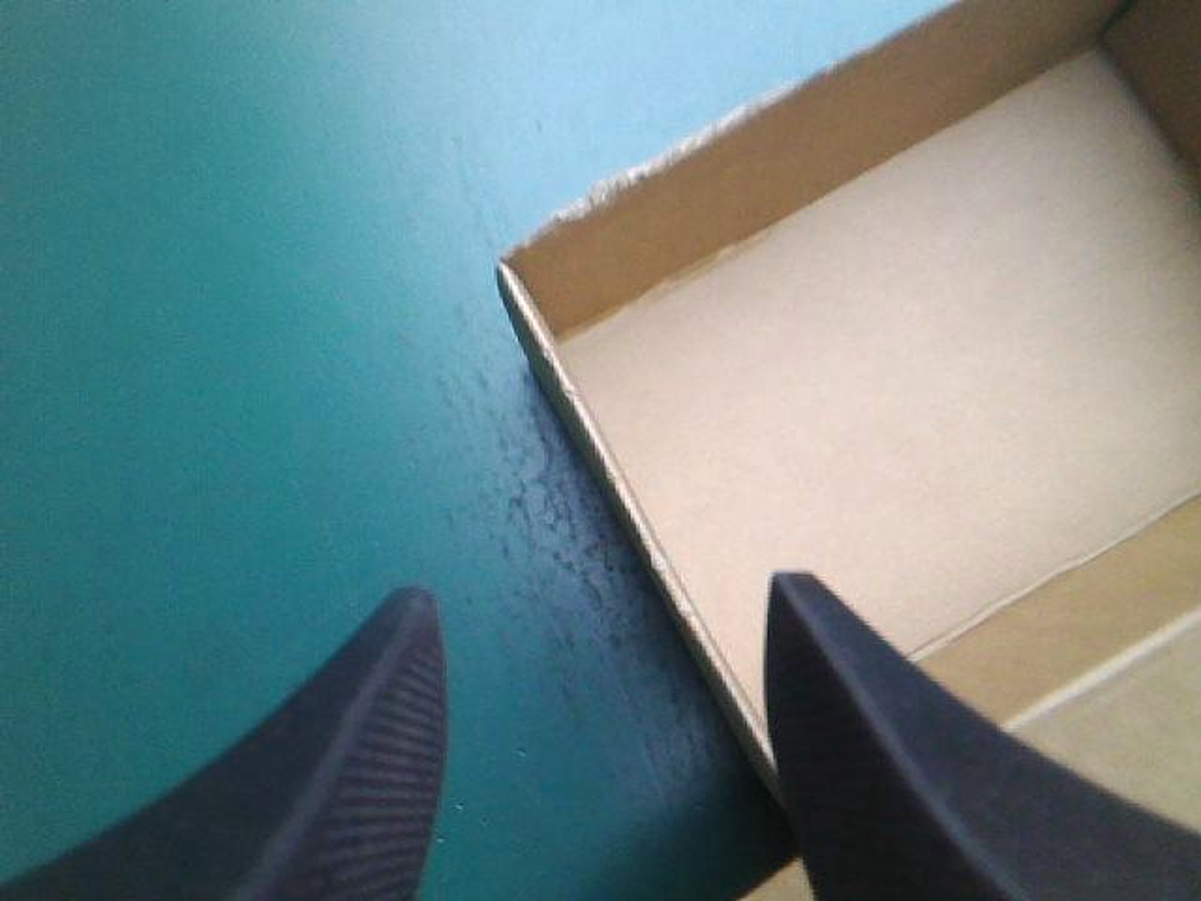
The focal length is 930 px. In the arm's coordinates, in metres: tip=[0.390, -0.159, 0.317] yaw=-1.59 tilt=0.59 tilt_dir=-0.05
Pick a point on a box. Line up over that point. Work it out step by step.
Box: at (869, 342)
Where the gripper would land: (587, 627)
Error right in the picture ~ 0.120 m
Error up in the picture ~ 0.111 m
Picture right, in the arm's axes = (cos(yaw), sin(yaw)) = (cos(-1.59), sin(-1.59)) = (-0.019, -1.000)
Picture up, in the arm's axes = (-sin(yaw), cos(yaw)) = (1.000, -0.019)
Move = error right * picture right + error up * picture up = 0.120 * (-0.019, -1.000) + 0.111 * (1.000, -0.019) = (0.109, -0.122) m
Target = tip + move = (0.390, -0.159) + (0.109, -0.122) = (0.499, -0.281) m
Distance to move = sqrt(0.109**2 + (-0.122)**2) = 0.164 m
Lined up before moving (within 0.02 m)? 0.164 >= 0.02, so no
